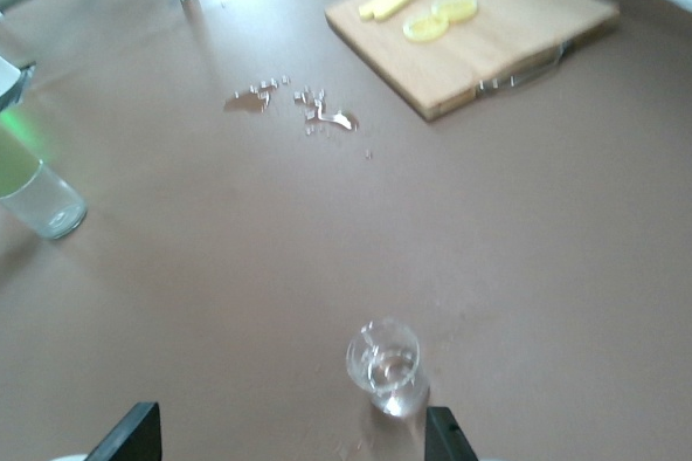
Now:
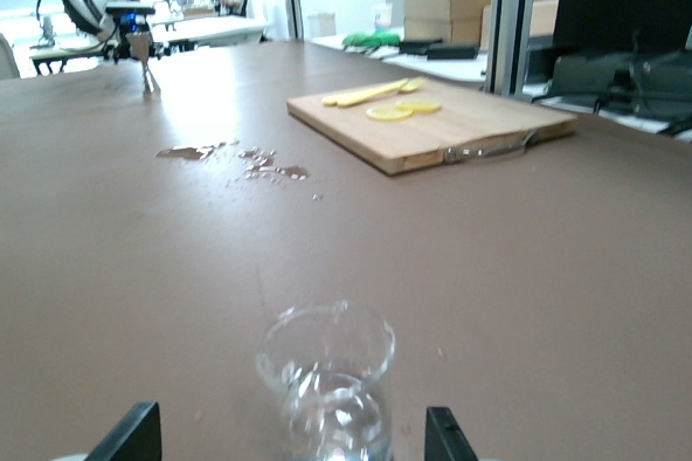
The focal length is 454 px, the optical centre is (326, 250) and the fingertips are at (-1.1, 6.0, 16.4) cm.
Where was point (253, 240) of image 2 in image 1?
[323, 217]
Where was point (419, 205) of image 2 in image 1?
[453, 159]
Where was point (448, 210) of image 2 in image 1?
[478, 162]
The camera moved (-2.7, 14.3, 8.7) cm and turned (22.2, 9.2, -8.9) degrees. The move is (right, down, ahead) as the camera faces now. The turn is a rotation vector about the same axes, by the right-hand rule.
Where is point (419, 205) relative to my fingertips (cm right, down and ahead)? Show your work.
Match in image 1: (453, 159)
Lens distortion: small
With the camera's turn undone = (453, 159) rotated by (-22.2, -9.2, 8.9) degrees = (376, 352)
Disparity in y = 352 - 205 = 147 px
Pixels from centre = 352 - 250 = 102 px
Depth = (focal length * move down - pixels from centre * move ahead) / disparity = (454 * 14.3 - 102 * 8.7) / 147 = (6492.2 - 887.4) / 147 = 5604.8 / 147 = 38.1 cm
Right of the camera = (x - centre x) * depth / focal length = (419 - 326) * 38.1 / 454 = 7.8 cm
Down from the camera = (y - centre y) * depth / focal length = (205 - 250) * 38.1 / 454 = -3.8 cm
Offset = (right, down, depth) - fingertips = (7.8, -3.8, 38.1) - (-1.1, 6.0, 16.4) = (8.9, -9.8, 21.7) cm
Is that point where the fingertips would close? no
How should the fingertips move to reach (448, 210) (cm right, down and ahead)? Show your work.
Match in image 1: (478, 162)
Lens distortion: small
With the camera's turn undone = (478, 162) rotated by (-22.2, -9.2, 8.9) degrees = (399, 358)
Disparity in y = 358 - 210 = 148 px
Pixels from centre = 358 - 250 = 108 px
Depth = (focal length * move down - pixels from centre * move ahead) / disparity = (454 * 14.3 - 108 * 8.7) / 148 = (6492.2 - 939.6) / 148 = 5552.6 / 148 = 37.5 cm
Right of the camera = (x - centre x) * depth / focal length = (448 - 326) * 37.5 / 454 = 10.1 cm
Down from the camera = (y - centre y) * depth / focal length = (210 - 250) * 37.5 / 454 = -3.3 cm
Offset = (right, down, depth) - fingertips = (10.1, -3.3, 37.5) - (-1.1, 6.0, 16.4) = (11.2, -9.3, 21.1) cm
Is that point where the fingertips would close? no
